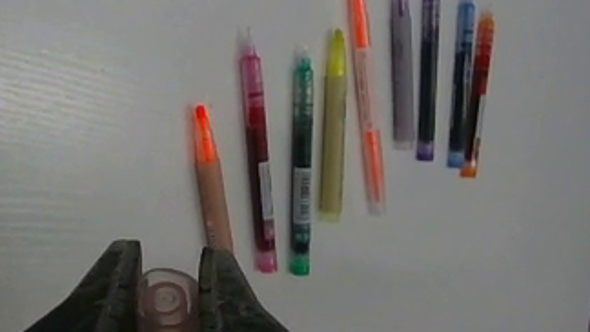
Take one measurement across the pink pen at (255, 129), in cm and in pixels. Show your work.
Real span ≈ 12.1 cm
Opposite edges: (248, 31), (267, 271)
Apparent span = √((267 − 248)² + (271 − 31)²) = 241 px
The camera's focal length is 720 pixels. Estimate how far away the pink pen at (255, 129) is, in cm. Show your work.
Depth = focal length × real span / apparent span = 720 × 12.1 / 241 = 36.1 cm
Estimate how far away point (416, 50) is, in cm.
44.6
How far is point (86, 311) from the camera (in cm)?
10.4
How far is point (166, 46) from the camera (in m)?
0.31
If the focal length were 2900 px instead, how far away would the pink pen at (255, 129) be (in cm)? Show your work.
Depth = focal length × real span / apparent span = 2900 × 12.1 / 241 = 145.6 cm
